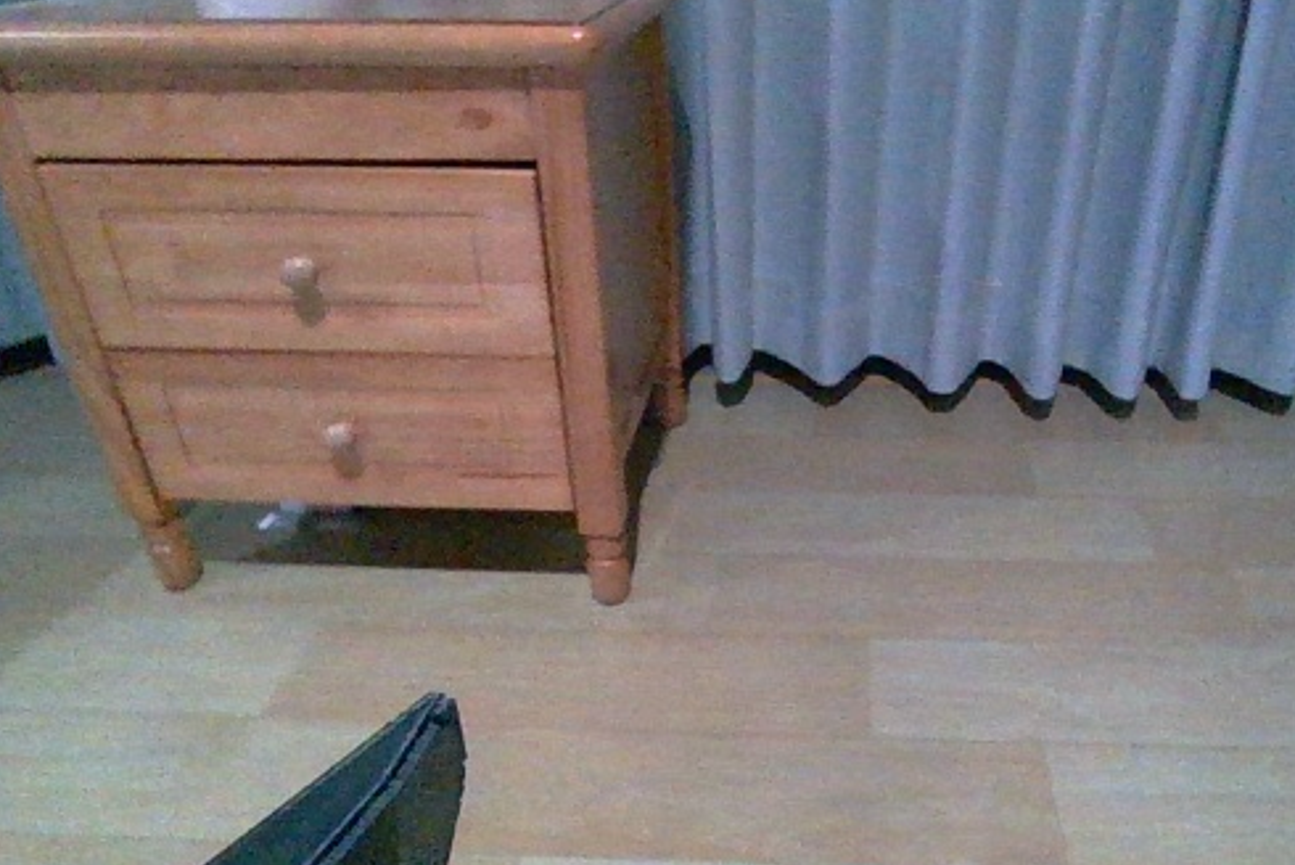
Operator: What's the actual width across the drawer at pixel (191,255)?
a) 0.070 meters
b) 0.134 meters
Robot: b
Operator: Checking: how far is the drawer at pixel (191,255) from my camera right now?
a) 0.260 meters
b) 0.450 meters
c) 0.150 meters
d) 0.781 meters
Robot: d
